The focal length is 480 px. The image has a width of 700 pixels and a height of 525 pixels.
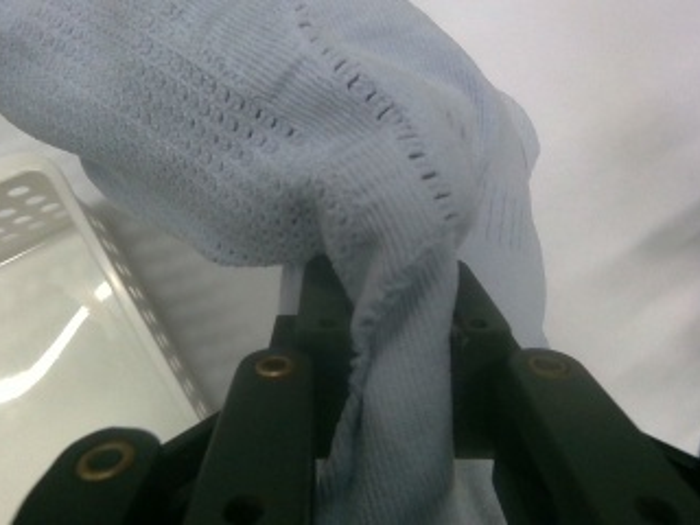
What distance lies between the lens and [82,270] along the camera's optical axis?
0.28 meters

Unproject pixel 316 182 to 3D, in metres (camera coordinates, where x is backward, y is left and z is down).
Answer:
(-0.086, 0.006, -0.014)

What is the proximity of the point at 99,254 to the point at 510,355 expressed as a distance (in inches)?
7.48

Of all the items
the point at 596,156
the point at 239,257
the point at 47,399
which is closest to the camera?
the point at 239,257

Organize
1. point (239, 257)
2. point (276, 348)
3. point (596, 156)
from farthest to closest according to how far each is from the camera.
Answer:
point (596, 156), point (239, 257), point (276, 348)

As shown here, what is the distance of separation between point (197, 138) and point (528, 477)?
7.9 centimetres

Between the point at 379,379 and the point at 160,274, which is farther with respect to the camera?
the point at 160,274

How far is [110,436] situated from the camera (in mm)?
61

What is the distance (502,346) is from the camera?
8.0 centimetres

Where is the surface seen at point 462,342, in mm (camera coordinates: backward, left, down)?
(-79, -19, 13)

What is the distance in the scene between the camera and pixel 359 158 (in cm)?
8.5

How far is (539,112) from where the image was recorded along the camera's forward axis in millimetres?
356

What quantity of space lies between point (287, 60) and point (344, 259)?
0.04 meters

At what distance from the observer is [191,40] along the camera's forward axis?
0.09m

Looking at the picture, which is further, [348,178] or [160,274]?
[160,274]

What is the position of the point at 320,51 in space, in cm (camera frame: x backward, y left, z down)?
(-8.7, 0.6, -3.9)

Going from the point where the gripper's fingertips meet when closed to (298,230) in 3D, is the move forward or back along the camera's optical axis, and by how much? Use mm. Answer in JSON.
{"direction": "back", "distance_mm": 19}

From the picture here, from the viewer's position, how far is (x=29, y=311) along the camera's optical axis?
270 mm

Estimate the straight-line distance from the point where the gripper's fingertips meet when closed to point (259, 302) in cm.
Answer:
20.1

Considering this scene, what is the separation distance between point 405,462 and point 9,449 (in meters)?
0.29

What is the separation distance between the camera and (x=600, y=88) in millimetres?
369

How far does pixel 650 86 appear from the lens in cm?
37.9

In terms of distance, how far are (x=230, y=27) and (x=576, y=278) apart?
33.1 centimetres

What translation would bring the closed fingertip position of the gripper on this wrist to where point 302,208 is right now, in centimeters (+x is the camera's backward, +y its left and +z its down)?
(2.3, 1.5, -1.7)

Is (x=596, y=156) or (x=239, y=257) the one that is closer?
(x=239, y=257)

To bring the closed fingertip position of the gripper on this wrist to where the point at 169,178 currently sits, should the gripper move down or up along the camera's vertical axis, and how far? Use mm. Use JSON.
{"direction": "up", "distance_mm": 23}

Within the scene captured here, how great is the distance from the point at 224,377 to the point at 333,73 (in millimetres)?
247
